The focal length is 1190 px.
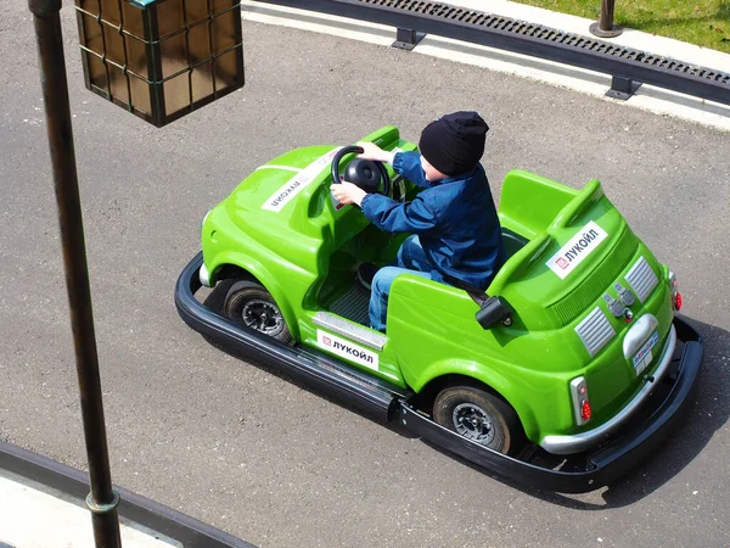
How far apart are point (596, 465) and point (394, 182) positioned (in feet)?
5.67

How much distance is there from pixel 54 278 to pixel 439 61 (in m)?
3.51

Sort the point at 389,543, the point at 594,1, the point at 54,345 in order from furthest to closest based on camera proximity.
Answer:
the point at 594,1 → the point at 54,345 → the point at 389,543

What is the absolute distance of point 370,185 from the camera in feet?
18.6

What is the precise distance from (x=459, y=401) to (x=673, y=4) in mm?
5334

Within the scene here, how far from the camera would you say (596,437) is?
5.38 m

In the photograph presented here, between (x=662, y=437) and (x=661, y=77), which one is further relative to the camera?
(x=661, y=77)

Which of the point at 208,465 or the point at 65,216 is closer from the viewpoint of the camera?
the point at 65,216

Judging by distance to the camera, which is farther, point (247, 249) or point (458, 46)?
point (458, 46)

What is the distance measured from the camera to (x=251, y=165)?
25.9 ft

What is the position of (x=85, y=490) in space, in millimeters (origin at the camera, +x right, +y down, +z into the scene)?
(-1253, 969, 5348)

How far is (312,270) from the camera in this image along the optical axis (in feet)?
19.0

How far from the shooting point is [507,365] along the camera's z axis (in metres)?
5.30

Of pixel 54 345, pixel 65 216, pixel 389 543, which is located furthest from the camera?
pixel 54 345

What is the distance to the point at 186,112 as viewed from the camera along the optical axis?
4.19 meters

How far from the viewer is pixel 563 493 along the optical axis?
5574 mm

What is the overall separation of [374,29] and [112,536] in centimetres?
583

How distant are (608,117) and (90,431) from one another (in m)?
5.17

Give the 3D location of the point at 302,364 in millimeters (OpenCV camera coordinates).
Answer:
(-310, 449, 5898)

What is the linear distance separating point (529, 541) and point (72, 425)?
92.8 inches

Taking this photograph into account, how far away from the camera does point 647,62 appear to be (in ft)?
27.5

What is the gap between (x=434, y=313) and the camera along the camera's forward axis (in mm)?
5410

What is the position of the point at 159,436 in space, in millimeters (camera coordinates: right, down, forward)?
(-1024, 812, 5953)
